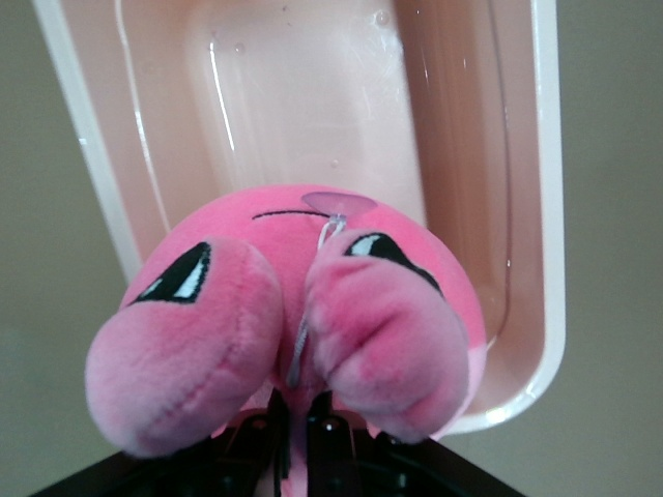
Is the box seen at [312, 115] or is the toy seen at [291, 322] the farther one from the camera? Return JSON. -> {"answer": "box"}
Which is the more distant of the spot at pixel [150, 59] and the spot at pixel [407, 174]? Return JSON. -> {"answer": "spot at pixel [407, 174]"}
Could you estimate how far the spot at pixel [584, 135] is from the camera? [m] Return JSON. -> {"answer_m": 0.345}
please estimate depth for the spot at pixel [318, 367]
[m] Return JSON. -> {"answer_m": 0.106}
